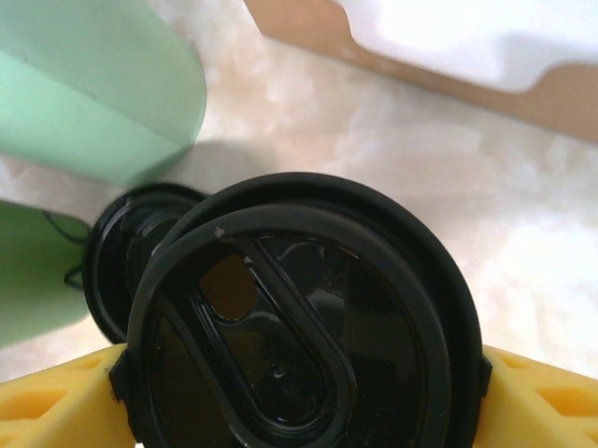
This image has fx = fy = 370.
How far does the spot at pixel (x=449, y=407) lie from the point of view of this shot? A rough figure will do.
About 3 inches
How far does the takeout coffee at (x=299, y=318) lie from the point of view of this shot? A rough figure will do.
About 3 inches
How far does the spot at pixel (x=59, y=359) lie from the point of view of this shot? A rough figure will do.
About 9 inches
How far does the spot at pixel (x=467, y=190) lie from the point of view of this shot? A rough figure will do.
About 7 inches
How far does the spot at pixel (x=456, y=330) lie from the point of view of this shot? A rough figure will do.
About 3 inches
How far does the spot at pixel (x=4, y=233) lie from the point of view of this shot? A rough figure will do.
About 6 inches
